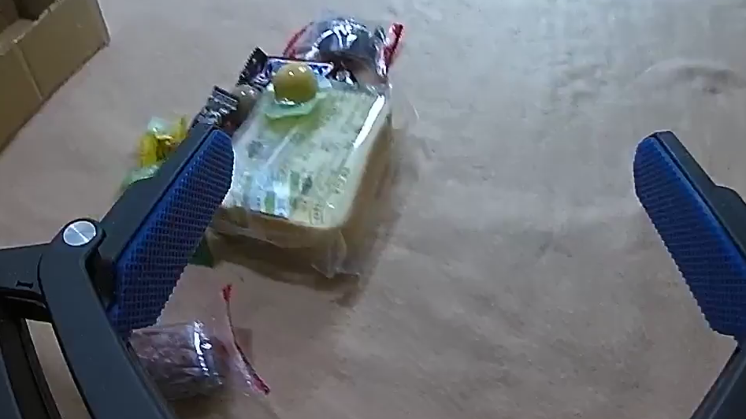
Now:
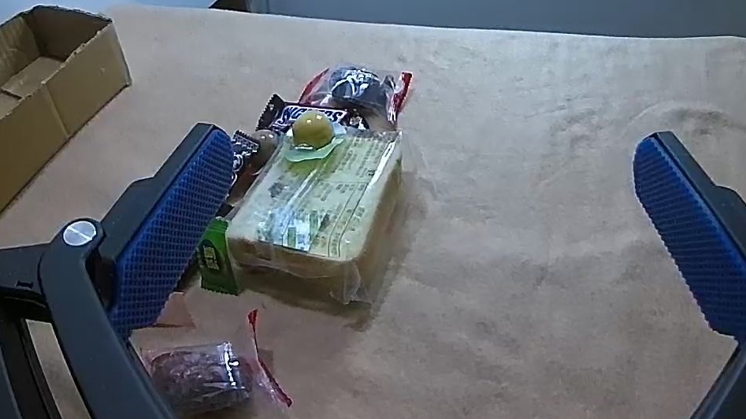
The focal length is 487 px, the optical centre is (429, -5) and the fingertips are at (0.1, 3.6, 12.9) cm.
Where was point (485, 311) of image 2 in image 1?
[484, 283]
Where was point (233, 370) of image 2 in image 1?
[205, 354]
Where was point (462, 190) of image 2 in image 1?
[457, 148]
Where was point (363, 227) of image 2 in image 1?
[349, 190]
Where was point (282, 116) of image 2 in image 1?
[264, 71]
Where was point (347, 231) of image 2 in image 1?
[331, 194]
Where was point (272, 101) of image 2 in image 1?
[254, 55]
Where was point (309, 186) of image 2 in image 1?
[290, 144]
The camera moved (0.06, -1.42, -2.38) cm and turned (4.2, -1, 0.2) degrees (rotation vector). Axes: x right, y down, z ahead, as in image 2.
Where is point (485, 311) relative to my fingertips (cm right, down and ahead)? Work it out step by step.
Same point in image 1: (484, 283)
Lens distortion: too large to triangulate
Estimated depth: about 21.1 cm
Right of the camera: about 2.9 cm
Down from the camera: about 16.2 cm
Offset = (right, down, depth) - fingertips = (2.9, 16.2, 21.1) - (0.1, 3.6, 12.9) = (2.8, 12.6, 8.2) cm
Between the fingers? no
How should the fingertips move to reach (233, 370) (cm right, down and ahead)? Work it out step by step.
Same point in image 1: (205, 354)
Lens distortion: too large to triangulate
Estimated depth: about 16.2 cm
Right of the camera: about -9.1 cm
Down from the camera: about 17.4 cm
Offset = (right, down, depth) - fingertips = (-9.1, 17.4, 16.2) - (0.1, 3.6, 12.9) = (-9.2, 13.8, 3.3) cm
Between the fingers? no
